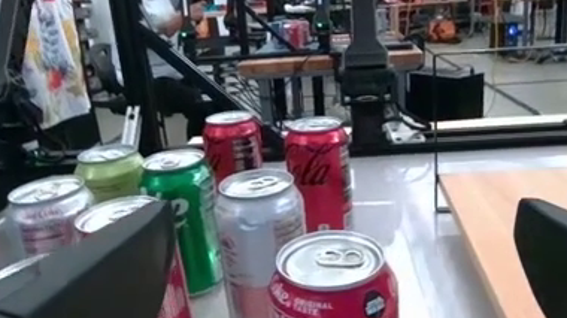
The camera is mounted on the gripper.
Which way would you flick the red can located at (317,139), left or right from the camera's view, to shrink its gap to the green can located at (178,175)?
left
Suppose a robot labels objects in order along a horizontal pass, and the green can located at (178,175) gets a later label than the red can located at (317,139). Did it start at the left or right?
right
